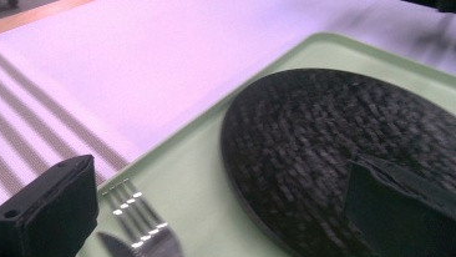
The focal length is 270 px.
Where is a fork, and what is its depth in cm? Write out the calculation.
Position in the image: (148, 231)
Edges: (146, 256), (175, 234)
Size in pixels = √((175 − 146)² + (256 − 234)²) = 36 px
True size ≈ 2.3 cm
Depth = focal length × true size ÷ size in pixels = 270 × 2.3 ÷ 36 = 17.2 cm
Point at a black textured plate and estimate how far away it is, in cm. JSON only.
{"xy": [312, 116], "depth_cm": 24.3}
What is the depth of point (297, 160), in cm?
21.3
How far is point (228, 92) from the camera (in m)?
0.284
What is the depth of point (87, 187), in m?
0.085
